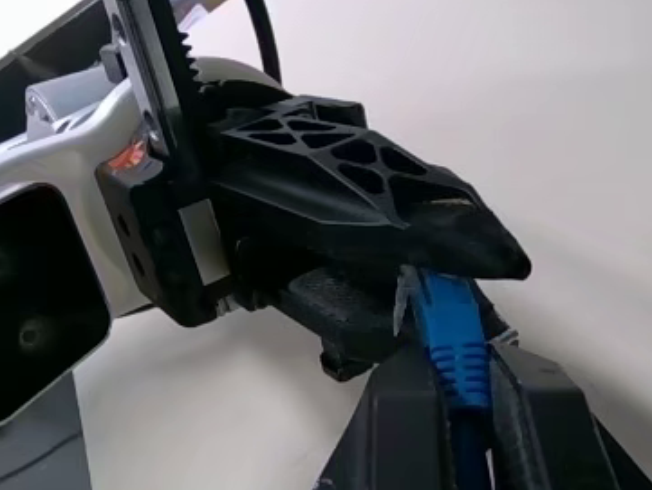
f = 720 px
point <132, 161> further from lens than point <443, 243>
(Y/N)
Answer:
Y.
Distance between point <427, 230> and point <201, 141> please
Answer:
~6.9 cm.
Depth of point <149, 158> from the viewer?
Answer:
~16.8 cm.
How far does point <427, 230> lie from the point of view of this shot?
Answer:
~10.6 cm.
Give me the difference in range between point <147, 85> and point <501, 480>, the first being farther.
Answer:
~8.1 cm.
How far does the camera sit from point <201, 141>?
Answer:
~15.8 cm.
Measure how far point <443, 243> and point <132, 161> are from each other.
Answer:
~9.3 cm.
